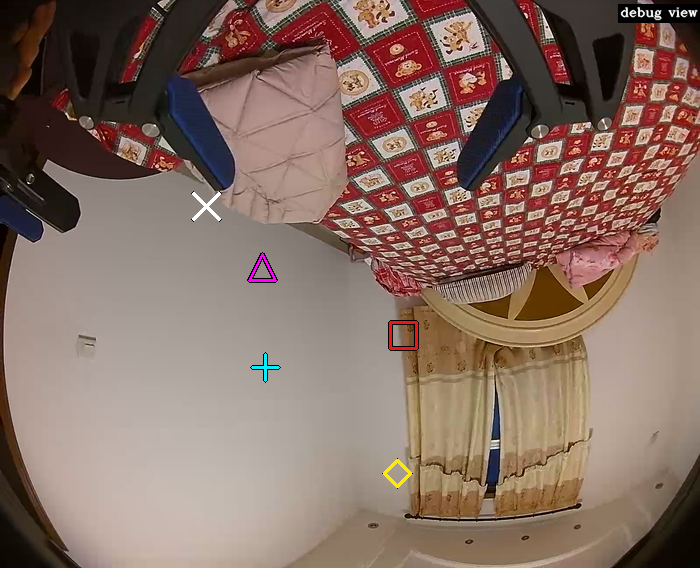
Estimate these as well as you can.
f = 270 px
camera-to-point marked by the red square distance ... 200 centimeters
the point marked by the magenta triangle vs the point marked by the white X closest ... the point marked by the white X
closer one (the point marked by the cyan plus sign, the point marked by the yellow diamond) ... the point marked by the cyan plus sign
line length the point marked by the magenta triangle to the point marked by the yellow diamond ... 195 centimeters
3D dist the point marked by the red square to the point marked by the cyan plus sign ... 110 centimeters
